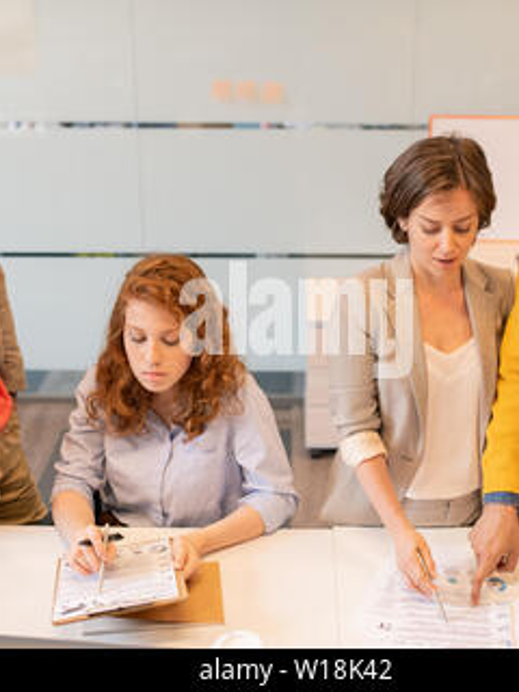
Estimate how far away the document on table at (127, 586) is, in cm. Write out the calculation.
Edge pixels: (52, 607), (184, 583)
Physical span ≈ 23.1 cm
Span in pixels = √((184 - 52)² + (607 - 583)²) = 134 px
Focal length ≈ 780 px
Depth = focal length · physical span / span in pixels = 780 · 23.1 / 134 = 134.5 cm
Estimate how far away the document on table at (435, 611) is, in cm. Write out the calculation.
Edge pixels: (370, 607), (512, 607)
Physical span ≈ 24.6 cm
Span in pixels = 512 - 370 = 142 px
Depth = focal length · physical span / span in pixels = 780 · 24.6 / 142 = 135.1 cm
